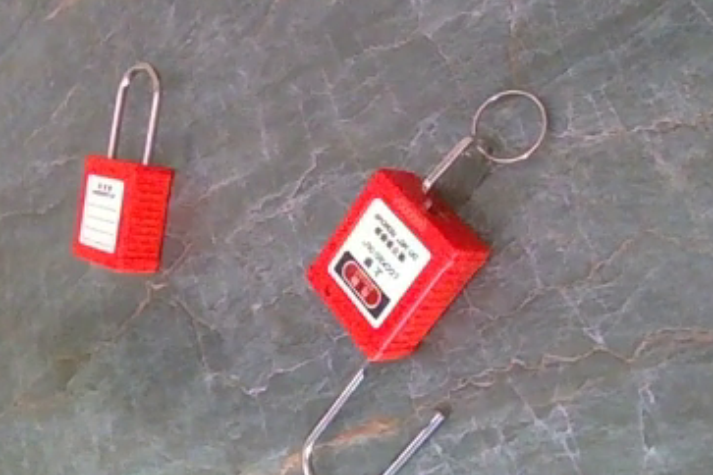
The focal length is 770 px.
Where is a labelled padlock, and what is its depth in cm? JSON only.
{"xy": [124, 201], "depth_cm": 31.2}
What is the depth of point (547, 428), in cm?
21.3
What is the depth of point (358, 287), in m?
0.233
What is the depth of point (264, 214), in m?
0.289
